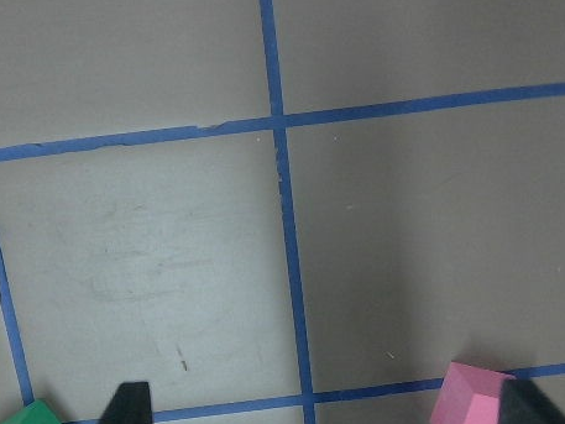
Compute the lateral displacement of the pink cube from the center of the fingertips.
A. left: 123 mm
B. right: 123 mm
B.
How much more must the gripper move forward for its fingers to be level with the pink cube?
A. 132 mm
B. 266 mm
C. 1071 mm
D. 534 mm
B.
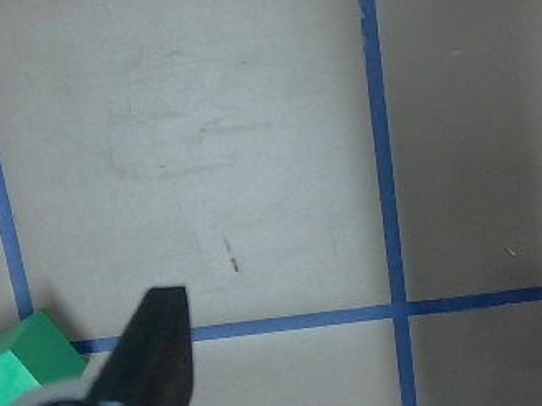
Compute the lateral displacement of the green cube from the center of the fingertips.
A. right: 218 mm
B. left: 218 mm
B.
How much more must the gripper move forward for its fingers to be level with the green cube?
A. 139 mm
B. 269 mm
B.
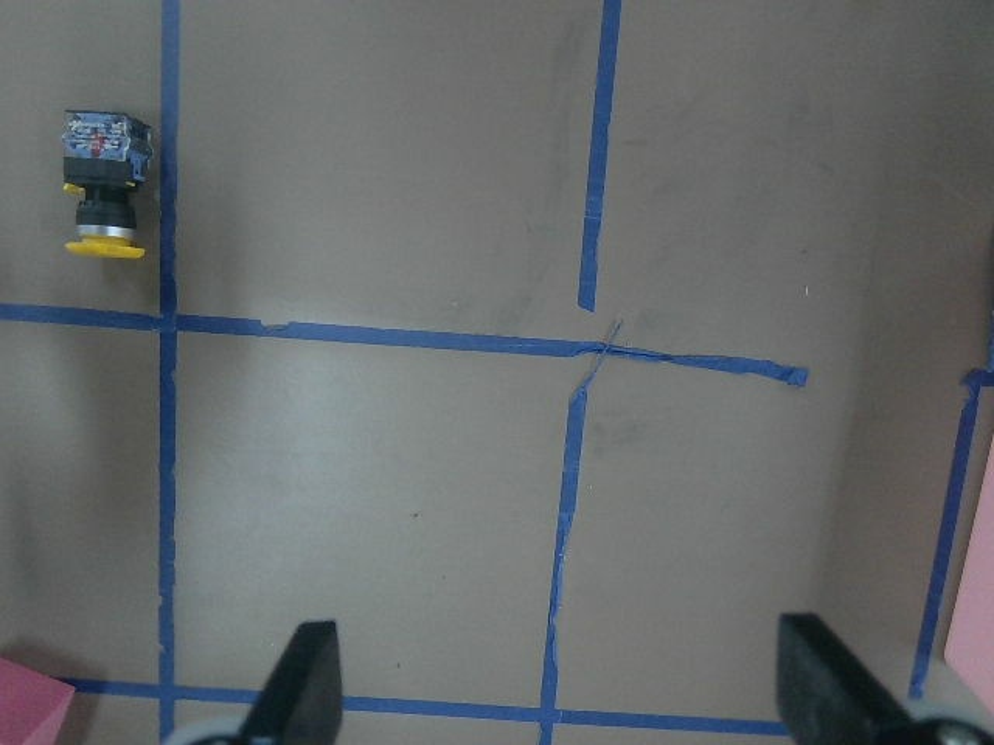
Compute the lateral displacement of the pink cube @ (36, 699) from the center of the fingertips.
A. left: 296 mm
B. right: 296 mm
A.
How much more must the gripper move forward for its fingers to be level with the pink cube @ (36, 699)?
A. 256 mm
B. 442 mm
A.
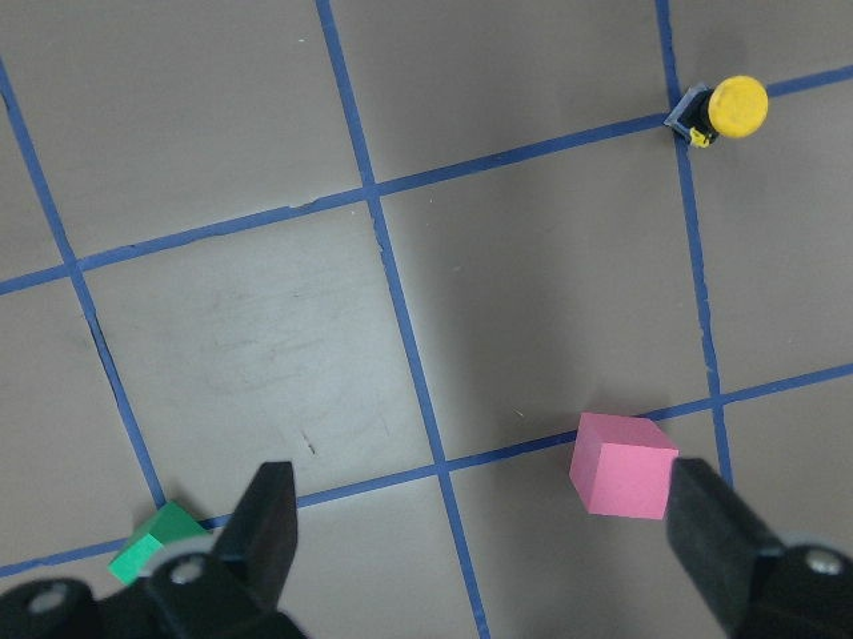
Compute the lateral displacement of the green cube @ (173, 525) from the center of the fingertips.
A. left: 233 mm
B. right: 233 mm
A.
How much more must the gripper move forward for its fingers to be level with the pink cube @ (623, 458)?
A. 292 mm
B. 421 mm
A.
